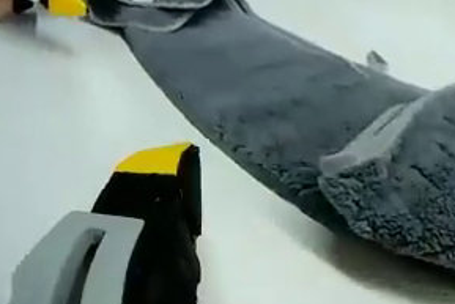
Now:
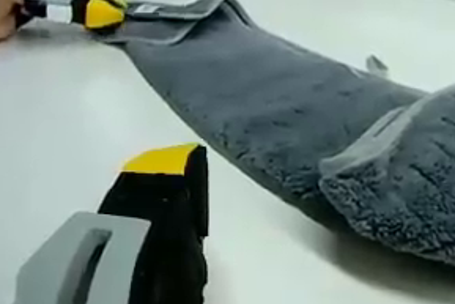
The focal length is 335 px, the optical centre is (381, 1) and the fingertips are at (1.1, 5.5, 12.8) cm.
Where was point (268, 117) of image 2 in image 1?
[265, 107]
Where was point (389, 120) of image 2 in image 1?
[390, 117]
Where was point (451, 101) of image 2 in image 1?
[452, 100]
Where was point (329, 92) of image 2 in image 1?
[328, 84]
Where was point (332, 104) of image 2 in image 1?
[331, 97]
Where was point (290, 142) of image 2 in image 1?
[287, 135]
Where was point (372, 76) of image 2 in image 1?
[371, 71]
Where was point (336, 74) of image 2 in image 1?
[335, 67]
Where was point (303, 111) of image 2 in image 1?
[300, 102]
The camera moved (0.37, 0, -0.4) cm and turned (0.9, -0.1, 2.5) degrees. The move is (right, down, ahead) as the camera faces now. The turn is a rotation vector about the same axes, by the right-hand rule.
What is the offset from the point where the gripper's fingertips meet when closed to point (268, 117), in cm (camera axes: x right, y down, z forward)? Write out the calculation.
Same point in image 1: (265, 107)
Lens distortion: too large to triangulate
Estimated depth ~ 20.6 cm
Right of the camera ~ -7.6 cm
Down from the camera ~ 7.8 cm
From the fingertips = (right, down, depth) - fingertips = (-7.6, 7.8, 20.6) - (1.1, 5.5, 12.8) = (-8.7, 2.3, 7.8) cm
Would the fingertips close on that exact spot? no
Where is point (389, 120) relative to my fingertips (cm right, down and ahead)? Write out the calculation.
Same point in image 1: (390, 117)
Lens distortion: small
Corrected for the turn = (390, 117) rotated by (-0.9, 0.1, -2.5) degrees = (396, 122)
Disparity in x = 396 - 389 = 7 px, too small to triangulate
Estimated depth ~ 19.9 cm
Right of the camera ~ 0.5 cm
Down from the camera ~ 7.4 cm
From the fingertips = (right, down, depth) - fingertips = (0.5, 7.4, 19.9) - (1.1, 5.5, 12.8) = (-0.6, 1.9, 7.1) cm
Would the fingertips close on that exact spot? no
